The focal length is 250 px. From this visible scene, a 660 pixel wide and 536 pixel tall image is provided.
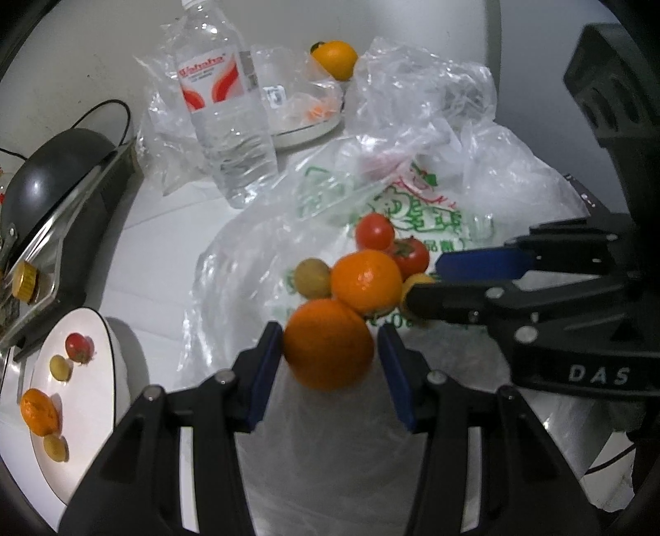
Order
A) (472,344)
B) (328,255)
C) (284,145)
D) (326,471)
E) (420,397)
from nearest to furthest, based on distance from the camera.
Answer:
(420,397) → (326,471) → (472,344) → (328,255) → (284,145)

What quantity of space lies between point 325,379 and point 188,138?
0.920 feet

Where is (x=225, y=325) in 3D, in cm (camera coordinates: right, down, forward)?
(-5.2, 3.0, 11.9)

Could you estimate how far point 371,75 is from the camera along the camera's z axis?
169 mm

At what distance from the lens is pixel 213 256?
0.114 metres

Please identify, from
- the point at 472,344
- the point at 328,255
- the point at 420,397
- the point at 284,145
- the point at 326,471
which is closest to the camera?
the point at 420,397

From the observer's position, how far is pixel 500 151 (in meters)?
0.185

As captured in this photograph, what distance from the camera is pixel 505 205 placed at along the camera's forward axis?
18.7 cm

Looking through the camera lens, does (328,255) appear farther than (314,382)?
Yes

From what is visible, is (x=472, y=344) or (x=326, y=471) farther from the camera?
(x=472, y=344)

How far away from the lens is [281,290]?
15.9 centimetres

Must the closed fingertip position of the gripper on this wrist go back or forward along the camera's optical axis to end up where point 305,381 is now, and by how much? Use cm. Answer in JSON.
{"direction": "back", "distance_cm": 2.9}

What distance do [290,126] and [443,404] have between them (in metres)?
0.310

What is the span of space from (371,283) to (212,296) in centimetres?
7.7

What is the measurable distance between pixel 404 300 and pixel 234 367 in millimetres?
92

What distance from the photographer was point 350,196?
0.188 metres

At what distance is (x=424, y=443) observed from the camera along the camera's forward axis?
0.312 ft

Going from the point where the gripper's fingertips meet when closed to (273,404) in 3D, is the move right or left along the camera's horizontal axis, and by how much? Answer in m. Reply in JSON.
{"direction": "left", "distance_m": 0.028}

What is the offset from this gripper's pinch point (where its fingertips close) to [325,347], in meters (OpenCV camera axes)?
(-0.001, -0.002, -0.032)

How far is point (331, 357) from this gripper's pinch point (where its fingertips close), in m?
0.033

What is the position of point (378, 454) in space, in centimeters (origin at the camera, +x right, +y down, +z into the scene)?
(2.4, 9.1, 9.5)

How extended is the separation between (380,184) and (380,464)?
7.17 inches

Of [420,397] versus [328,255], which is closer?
[420,397]

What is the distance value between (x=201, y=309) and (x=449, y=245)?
169 mm

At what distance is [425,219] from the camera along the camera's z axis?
0.193 metres

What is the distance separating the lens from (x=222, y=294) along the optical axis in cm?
12.3

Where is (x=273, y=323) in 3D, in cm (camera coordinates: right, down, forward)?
(-2.5, 2.6, 11.2)
